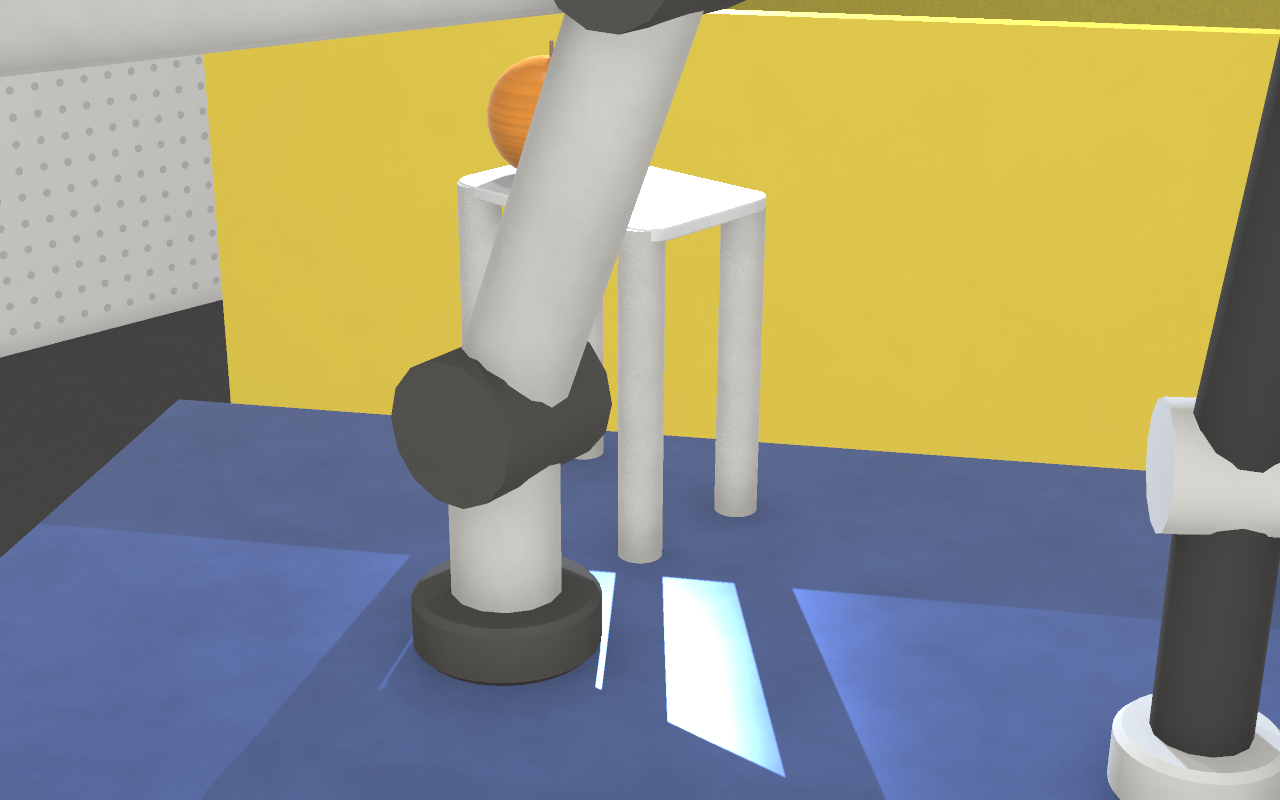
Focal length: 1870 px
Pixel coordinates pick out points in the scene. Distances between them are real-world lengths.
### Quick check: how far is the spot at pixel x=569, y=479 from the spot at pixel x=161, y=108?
2.82 metres

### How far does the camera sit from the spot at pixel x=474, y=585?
1.02 metres

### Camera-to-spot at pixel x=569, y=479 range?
1.28 metres

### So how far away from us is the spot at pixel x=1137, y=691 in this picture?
1.02 metres

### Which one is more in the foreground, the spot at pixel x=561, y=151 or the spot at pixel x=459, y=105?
The spot at pixel x=561, y=151

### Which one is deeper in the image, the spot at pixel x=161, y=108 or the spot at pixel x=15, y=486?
The spot at pixel x=161, y=108

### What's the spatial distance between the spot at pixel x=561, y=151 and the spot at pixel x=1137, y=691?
0.43 metres

